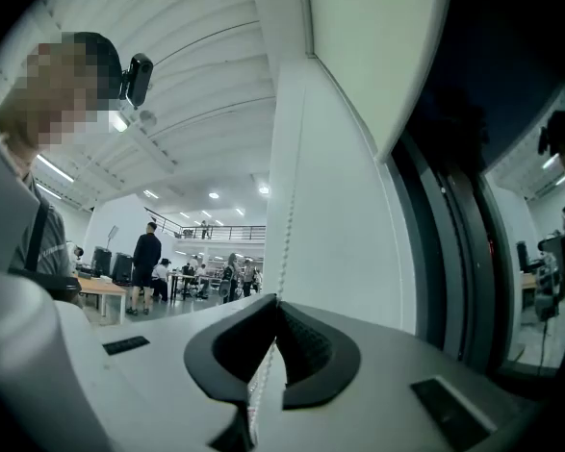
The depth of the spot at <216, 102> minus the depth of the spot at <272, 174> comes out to 79.3 centimeters.
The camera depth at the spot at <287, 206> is 24.7 centimeters.
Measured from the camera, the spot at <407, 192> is 21.0 centimeters away.
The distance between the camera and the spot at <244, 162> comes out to 167.8 centimeters.
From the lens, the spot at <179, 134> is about 136.3 centimeters away.
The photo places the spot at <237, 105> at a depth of 111.9 centimeters.
